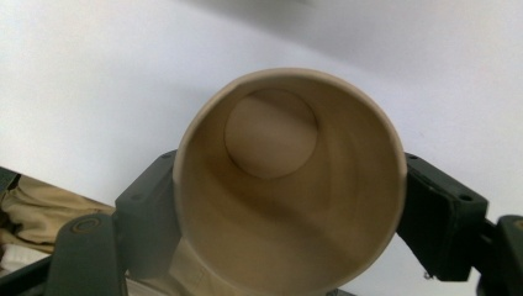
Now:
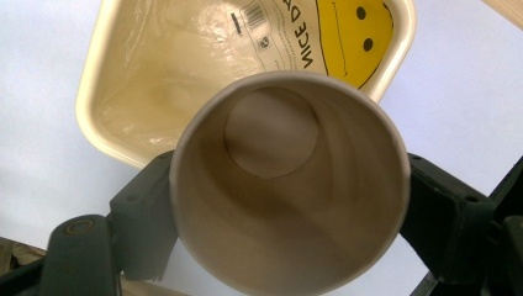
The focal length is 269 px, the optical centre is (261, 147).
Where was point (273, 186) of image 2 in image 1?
moved
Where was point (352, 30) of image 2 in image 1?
out of view
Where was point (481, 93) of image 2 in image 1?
out of view
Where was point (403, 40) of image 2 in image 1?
out of view
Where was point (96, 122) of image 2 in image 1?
out of view
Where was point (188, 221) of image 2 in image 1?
on the gripper
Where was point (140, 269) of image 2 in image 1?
on the gripper
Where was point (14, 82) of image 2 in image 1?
out of view
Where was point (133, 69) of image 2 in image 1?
out of view
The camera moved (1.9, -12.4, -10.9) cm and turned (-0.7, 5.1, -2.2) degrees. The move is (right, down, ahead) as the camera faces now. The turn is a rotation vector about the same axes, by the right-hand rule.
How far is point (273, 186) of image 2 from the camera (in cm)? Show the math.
Match in image 1: it moved, so can't triangulate
Depth ≈ 14.4 cm
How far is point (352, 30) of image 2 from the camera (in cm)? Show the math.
Match in image 1: out of view, so can't triangulate
Depth ≈ 18.5 cm
